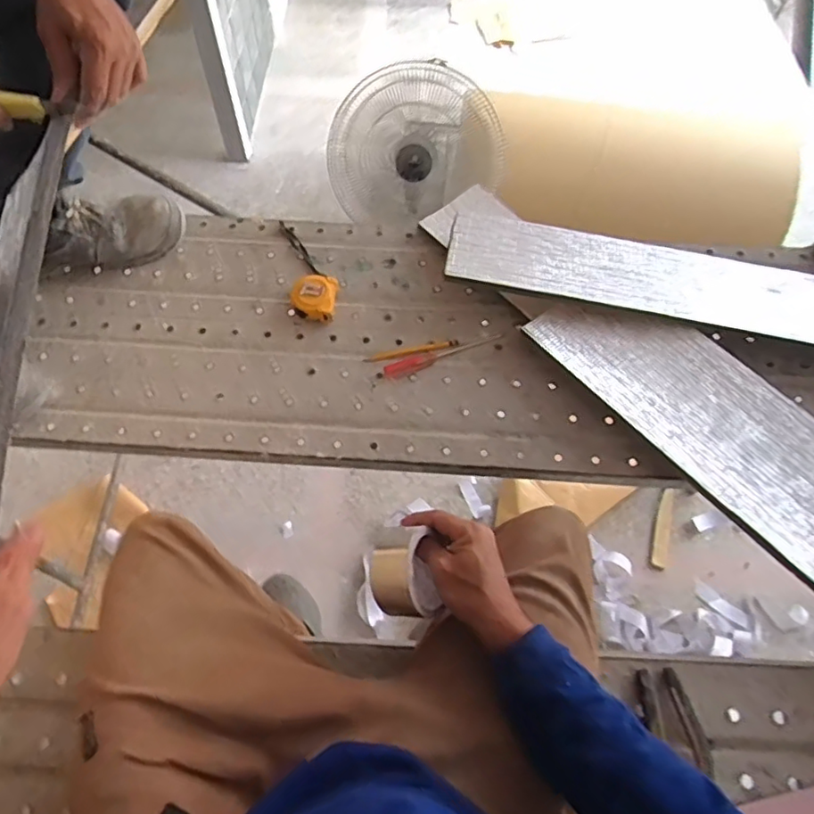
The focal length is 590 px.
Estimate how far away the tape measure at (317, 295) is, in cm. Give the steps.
Edges: (289, 297), (337, 297)
Actual size across the view ≈ 7.3 cm
Size in the image = 337 − 289 = 48 px
Distance from the camera = focal length × actual size / size in the image = 590 × 7.3 / 48 = 89.7 cm
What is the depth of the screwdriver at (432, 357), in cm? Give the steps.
Edges: (377, 375), (503, 337)
Actual size across the view ≈ 19.7 cm
Size in the image = √((503 − 377)² + (375 − 337)²) = 132 px
Distance from the camera = focal length × actual size / size in the image = 590 × 19.7 / 132 = 88.1 cm
